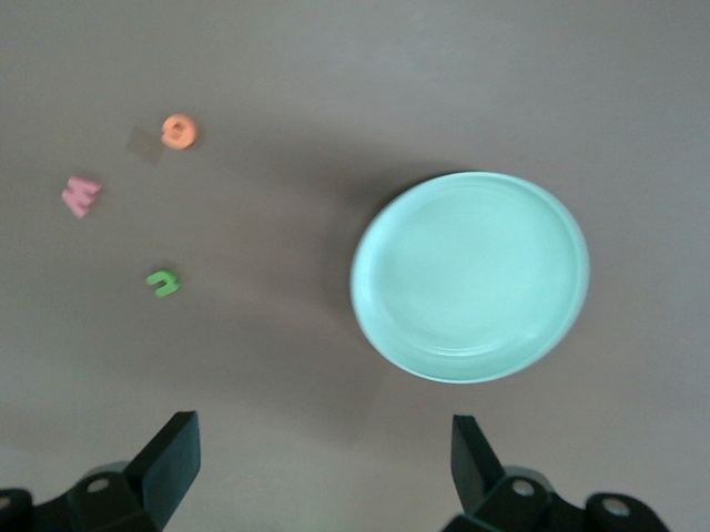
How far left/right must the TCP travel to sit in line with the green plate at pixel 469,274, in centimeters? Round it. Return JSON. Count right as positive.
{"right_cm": 11}
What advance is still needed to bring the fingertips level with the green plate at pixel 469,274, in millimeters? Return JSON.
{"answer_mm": 228}
